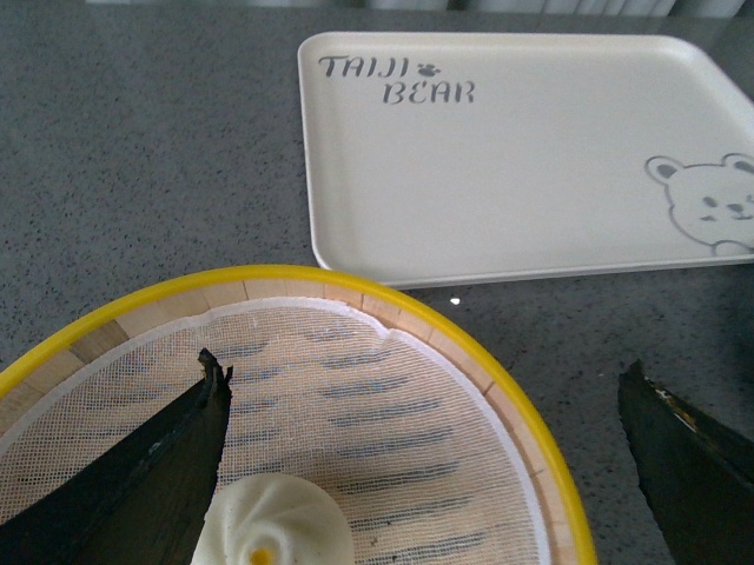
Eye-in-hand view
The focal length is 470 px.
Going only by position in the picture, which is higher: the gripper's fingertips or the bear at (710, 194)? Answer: In the picture, the bear at (710, 194) appears higher than the gripper's fingertips.
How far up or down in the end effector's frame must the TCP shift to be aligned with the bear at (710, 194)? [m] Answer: Shift 0.047 m down.
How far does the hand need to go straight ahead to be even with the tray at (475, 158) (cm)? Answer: 27.9 cm along the approach axis.
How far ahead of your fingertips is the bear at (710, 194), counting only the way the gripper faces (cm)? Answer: 27.1 cm or so.
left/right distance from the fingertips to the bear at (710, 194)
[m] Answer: Approximately 0.250 m to the right.
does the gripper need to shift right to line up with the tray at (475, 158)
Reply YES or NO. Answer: YES.
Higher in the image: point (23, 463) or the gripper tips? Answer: In the image, the gripper tips appear higher than point (23, 463).
